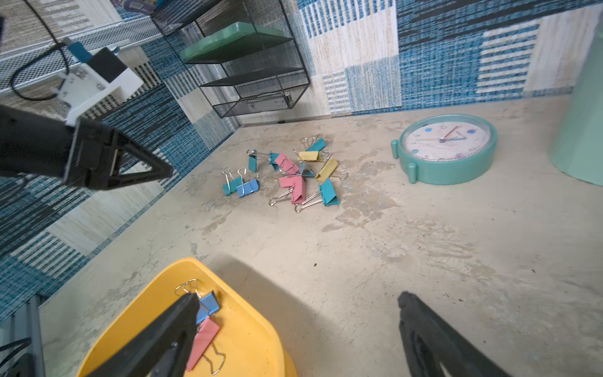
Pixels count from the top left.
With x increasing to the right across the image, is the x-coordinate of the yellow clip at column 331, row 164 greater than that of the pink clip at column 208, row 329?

yes

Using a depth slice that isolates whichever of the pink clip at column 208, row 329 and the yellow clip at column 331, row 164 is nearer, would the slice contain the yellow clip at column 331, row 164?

no

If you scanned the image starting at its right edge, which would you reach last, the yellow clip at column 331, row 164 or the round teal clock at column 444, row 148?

the yellow clip

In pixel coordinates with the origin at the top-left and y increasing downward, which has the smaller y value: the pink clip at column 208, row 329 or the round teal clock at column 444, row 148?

the round teal clock

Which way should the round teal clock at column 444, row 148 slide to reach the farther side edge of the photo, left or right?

left

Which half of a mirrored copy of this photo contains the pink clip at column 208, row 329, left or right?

right

